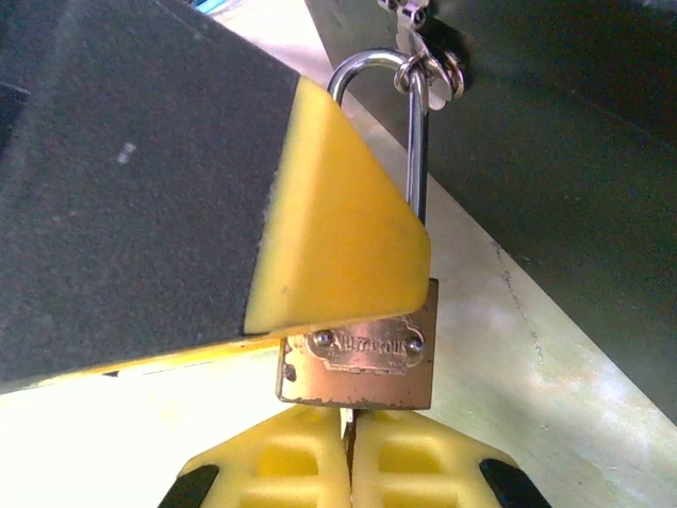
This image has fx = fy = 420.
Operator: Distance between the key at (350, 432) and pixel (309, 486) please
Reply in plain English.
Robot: Around 0.7 in.
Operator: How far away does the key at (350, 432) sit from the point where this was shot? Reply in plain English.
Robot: Maybe 2.9 in.
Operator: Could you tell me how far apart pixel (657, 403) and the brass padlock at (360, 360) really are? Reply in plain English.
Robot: It's about 2.8 in.
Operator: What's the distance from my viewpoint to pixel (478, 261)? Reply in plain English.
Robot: It's roughly 5.0 in from the lens.
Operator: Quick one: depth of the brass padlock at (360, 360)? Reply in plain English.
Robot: Looks like 2.8 in.
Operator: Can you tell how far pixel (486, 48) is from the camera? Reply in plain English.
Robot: Its depth is about 2.9 in.
